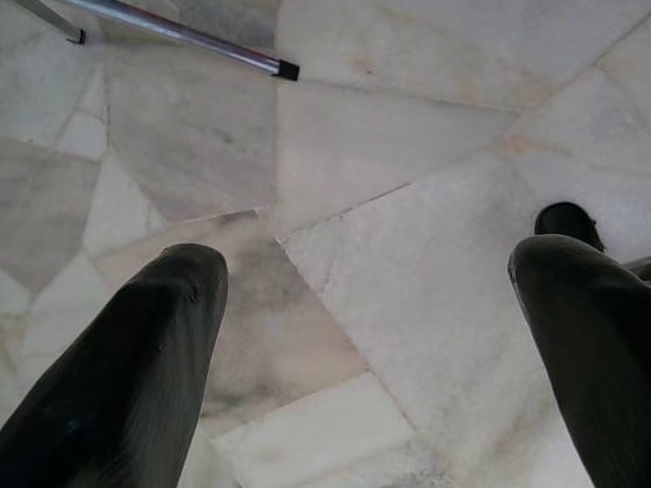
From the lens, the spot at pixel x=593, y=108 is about 564 mm away.
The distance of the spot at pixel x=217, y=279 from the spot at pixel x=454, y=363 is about 591 mm.
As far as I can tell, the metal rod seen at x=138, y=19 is 552 mm from the camera.
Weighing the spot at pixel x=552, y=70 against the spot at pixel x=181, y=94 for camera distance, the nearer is the spot at pixel x=552, y=70.
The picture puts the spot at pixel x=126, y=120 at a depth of 785 mm.
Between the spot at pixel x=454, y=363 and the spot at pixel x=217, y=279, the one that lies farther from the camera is the spot at pixel x=454, y=363.
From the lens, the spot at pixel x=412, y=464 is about 671 mm away.
